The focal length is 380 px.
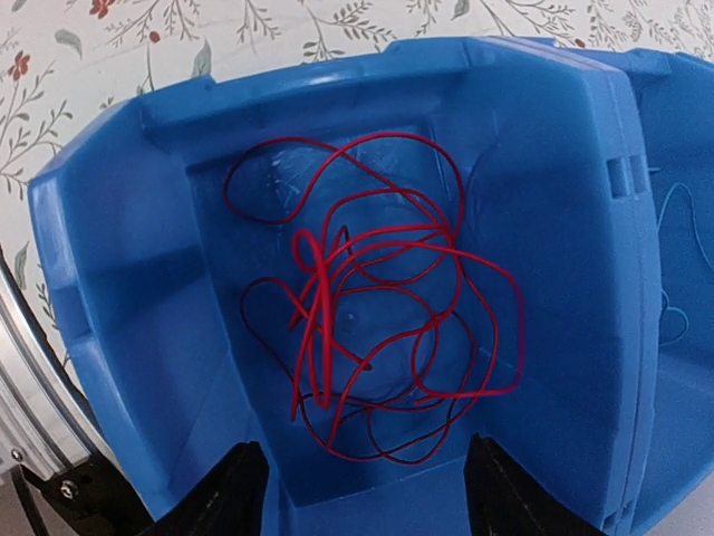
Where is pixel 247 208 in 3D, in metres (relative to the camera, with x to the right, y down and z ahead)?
(-0.053, -0.027, 0.174)

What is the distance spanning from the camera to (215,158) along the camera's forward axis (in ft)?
0.540

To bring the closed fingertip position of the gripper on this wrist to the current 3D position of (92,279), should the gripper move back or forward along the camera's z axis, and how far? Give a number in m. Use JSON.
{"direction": "back", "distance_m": 0.024}

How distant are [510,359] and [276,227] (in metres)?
0.128

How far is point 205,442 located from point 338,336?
9.5 centimetres

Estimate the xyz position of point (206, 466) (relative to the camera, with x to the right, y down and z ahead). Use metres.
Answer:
(-0.047, 0.062, 0.101)

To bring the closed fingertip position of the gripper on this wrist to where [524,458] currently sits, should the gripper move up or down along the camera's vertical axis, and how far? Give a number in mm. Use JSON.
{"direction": "down", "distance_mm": 47}

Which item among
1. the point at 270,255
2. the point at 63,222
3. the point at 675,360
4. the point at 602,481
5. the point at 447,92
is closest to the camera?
the point at 63,222

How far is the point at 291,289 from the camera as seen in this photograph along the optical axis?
18.3cm

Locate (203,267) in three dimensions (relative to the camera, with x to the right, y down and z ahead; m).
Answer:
(-0.072, 0.001, 0.167)

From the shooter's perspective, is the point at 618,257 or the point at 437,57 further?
the point at 437,57

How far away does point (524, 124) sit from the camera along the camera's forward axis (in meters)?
0.114

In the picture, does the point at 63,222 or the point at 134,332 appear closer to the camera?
the point at 63,222

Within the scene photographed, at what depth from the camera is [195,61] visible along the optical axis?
0.164 meters

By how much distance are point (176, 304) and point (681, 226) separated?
28.1cm

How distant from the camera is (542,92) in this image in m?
0.100

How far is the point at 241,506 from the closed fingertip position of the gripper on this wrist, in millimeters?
35

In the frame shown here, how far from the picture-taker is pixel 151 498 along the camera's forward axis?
7.3 centimetres

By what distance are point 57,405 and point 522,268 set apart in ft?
0.848

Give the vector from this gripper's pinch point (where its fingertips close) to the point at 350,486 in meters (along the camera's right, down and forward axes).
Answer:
(-0.006, 0.079, 0.108)

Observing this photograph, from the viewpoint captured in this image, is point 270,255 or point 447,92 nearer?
point 447,92

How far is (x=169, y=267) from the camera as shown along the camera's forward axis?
121mm

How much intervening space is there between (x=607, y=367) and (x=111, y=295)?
14.3 cm

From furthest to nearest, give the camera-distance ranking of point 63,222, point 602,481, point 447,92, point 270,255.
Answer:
1. point 270,255
2. point 447,92
3. point 602,481
4. point 63,222

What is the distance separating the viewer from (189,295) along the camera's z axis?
13.6cm

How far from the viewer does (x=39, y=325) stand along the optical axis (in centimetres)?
16.1

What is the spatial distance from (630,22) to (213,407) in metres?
0.381
